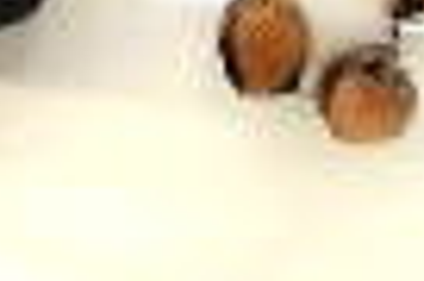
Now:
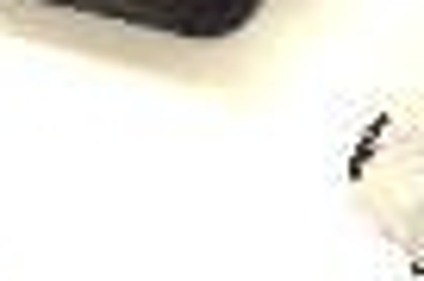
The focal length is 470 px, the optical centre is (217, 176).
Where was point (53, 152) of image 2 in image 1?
out of view
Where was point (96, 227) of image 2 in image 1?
out of view
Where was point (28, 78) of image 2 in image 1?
out of view
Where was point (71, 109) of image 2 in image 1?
out of view
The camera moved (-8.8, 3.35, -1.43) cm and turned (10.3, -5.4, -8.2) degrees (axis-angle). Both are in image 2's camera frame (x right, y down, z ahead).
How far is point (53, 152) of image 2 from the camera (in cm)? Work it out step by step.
Match in image 1: out of view, so can't triangulate
Estimated depth: about 34.0 cm
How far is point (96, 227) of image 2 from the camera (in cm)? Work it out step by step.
Match in image 1: out of view, so can't triangulate
Estimated depth: about 33.1 cm
